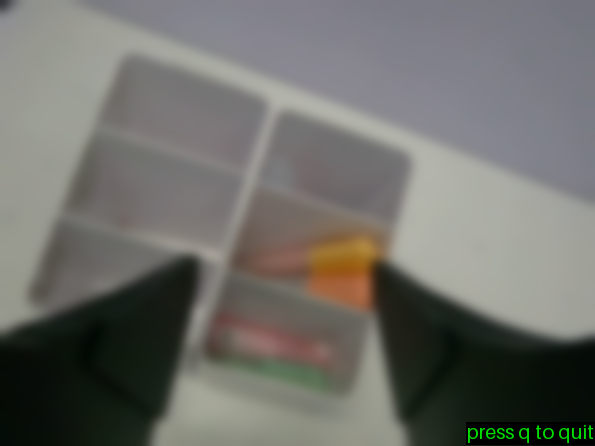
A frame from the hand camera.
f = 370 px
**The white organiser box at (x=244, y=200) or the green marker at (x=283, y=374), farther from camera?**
green marker

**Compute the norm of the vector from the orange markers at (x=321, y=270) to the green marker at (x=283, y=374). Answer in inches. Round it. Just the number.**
3

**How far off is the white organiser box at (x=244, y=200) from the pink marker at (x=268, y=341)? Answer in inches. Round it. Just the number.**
4

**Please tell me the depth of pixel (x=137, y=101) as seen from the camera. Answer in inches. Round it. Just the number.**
9

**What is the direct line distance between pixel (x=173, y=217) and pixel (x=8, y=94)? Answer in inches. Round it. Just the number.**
9

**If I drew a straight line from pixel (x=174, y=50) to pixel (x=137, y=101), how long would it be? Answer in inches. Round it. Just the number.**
9

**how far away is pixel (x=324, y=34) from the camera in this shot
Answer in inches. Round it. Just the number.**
16

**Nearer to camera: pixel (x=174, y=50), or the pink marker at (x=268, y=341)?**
pink marker at (x=268, y=341)

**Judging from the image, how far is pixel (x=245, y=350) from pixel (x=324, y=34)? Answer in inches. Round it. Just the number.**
13

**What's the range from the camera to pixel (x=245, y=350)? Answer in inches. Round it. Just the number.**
10

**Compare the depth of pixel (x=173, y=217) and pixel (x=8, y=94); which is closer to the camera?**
pixel (x=173, y=217)

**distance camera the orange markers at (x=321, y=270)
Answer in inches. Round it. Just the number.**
9

